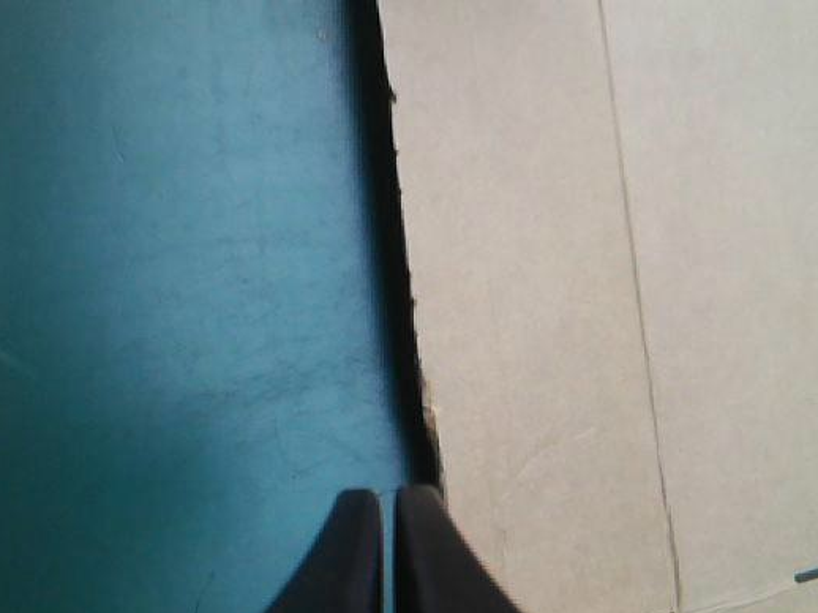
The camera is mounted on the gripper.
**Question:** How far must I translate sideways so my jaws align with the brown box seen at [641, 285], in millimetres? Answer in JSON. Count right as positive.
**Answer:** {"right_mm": 97}

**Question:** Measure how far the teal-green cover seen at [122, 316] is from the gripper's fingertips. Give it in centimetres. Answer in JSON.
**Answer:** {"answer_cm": 13.8}

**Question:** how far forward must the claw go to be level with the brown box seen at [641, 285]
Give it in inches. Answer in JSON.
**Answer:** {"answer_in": 7.0}

